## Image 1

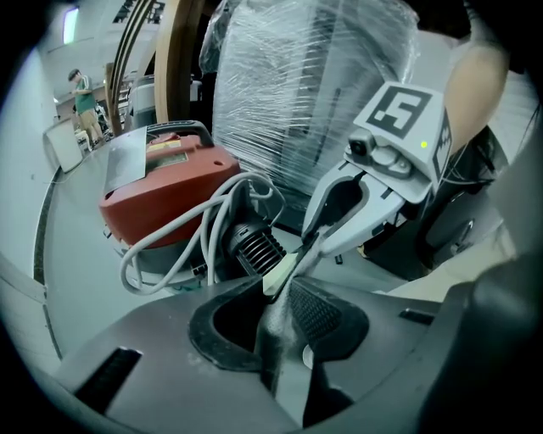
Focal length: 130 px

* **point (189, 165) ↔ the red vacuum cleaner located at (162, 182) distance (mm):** 39
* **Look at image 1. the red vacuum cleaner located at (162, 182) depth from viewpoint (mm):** 91
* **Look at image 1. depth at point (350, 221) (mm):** 109
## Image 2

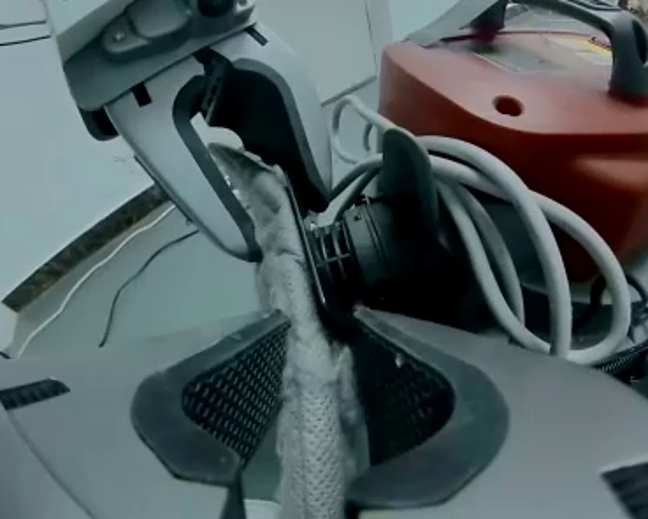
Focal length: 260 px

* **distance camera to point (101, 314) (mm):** 643
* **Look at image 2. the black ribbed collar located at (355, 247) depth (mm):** 119
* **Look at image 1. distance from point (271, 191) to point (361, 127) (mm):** 149
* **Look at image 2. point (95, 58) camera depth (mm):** 68
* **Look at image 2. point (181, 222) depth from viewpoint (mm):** 763
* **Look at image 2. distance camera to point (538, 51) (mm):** 106
